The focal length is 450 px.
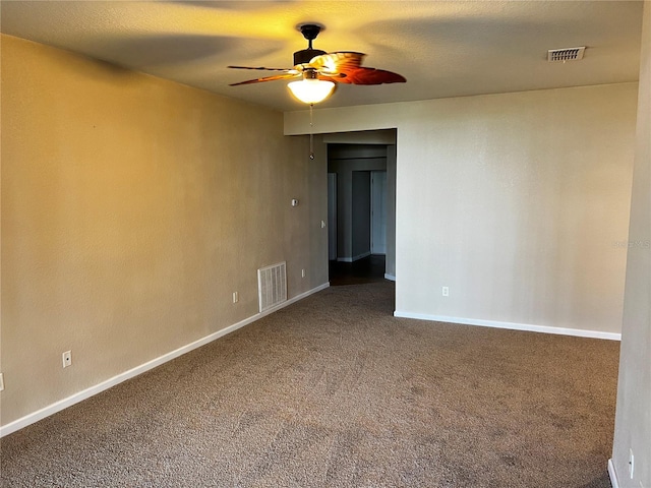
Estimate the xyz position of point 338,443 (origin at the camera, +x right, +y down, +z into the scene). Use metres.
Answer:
(0.08, 1.20, 2.69)

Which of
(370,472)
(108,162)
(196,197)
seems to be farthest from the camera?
(196,197)

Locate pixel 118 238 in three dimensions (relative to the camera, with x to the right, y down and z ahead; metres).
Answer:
(-1.62, -0.04, 3.52)

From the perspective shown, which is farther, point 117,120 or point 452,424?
point 117,120

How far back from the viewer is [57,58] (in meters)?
3.02

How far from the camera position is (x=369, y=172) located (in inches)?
412

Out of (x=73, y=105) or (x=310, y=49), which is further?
(x=73, y=105)

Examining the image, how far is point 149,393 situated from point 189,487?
1253mm

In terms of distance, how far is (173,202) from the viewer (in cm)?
405

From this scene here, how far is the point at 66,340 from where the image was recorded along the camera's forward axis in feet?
10.3

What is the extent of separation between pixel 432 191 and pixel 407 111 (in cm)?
95

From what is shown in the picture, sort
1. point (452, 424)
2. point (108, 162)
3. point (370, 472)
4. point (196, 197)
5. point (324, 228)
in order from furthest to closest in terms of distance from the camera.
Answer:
point (324, 228) → point (196, 197) → point (108, 162) → point (452, 424) → point (370, 472)

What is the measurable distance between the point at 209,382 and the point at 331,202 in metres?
6.09

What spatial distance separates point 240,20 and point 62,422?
277cm

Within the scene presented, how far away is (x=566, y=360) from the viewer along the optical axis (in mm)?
3955

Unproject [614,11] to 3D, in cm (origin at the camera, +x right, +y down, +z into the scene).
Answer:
(156, -126, 243)

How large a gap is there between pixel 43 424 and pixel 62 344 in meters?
0.52

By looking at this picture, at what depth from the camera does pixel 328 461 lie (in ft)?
8.25

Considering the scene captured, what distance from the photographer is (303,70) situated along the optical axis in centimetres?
254

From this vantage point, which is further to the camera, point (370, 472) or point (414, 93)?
point (414, 93)

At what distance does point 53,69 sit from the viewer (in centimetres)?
300

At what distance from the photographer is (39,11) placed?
94.2 inches

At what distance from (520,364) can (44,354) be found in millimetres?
3686
